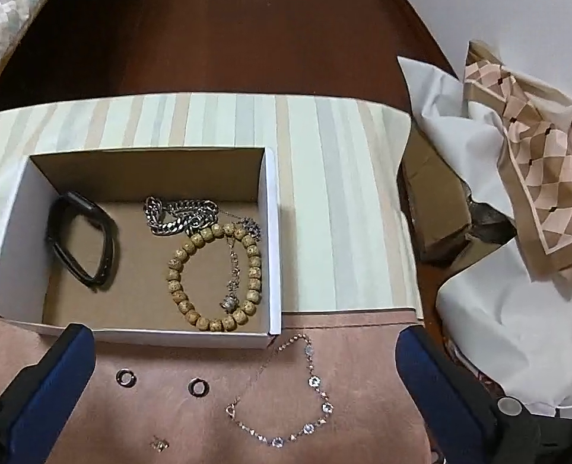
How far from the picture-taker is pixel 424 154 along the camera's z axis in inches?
28.14

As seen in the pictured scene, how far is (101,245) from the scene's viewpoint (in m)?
0.262

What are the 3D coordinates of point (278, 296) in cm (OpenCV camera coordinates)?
(-0.4, 3.4, 19.3)

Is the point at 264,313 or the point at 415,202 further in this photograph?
the point at 415,202

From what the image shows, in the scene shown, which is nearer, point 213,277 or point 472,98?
point 213,277

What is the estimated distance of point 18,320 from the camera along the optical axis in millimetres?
196

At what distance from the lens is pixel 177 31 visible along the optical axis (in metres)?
1.033

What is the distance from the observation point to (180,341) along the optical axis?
0.680ft

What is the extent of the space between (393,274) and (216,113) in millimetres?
214

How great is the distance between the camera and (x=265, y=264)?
23.3 cm

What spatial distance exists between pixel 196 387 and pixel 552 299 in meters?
0.653

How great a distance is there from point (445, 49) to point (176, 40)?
86.5cm

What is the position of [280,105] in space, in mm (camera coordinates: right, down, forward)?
(-3, -123, 342)

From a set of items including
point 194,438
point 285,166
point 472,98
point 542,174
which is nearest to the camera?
point 194,438

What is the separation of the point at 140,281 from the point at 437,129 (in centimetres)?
62.5

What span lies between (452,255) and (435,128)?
9.94 inches

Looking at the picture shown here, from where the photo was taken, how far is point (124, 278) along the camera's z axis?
255 millimetres

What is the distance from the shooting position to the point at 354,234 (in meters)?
0.293

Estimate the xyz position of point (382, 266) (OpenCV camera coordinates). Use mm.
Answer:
(77, 27, 284)

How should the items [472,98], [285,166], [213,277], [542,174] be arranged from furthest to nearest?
[472,98], [542,174], [285,166], [213,277]

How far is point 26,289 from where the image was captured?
8.30 inches

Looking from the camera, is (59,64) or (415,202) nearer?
(415,202)

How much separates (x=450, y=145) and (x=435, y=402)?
2.165 ft
